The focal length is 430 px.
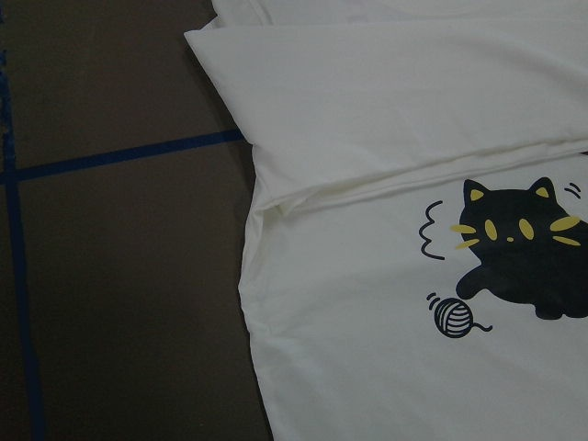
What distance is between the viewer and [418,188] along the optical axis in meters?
0.360

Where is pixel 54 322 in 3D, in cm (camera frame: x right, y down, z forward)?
(-17.8, 7.4, 31.7)

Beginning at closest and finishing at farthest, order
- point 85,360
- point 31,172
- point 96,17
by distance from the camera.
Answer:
point 85,360, point 31,172, point 96,17

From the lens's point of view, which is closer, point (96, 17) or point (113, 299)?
point (113, 299)

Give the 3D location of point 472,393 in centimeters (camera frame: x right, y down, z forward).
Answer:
(13.5, 12.9, 32.3)

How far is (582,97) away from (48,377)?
19.89 inches

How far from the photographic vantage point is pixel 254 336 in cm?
32.3

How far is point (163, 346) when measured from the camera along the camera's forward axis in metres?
0.319

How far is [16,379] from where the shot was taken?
30.7cm

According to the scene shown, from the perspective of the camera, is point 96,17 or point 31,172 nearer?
point 31,172

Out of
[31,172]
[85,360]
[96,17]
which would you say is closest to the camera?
[85,360]

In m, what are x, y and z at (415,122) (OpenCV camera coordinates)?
(0.105, -0.087, 0.371)

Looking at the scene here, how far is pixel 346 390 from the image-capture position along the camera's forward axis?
32.0 cm

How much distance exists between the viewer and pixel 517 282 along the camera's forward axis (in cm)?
34.5

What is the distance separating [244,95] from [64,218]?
0.573 feet

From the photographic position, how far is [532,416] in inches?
12.61

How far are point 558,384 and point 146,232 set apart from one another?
1.120ft

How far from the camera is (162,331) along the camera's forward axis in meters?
0.322

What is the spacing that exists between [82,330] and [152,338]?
52mm

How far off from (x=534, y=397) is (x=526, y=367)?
0.022 m

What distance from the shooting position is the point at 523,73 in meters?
0.394

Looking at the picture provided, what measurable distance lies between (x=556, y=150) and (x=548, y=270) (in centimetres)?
11.0

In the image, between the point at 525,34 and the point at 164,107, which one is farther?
the point at 525,34
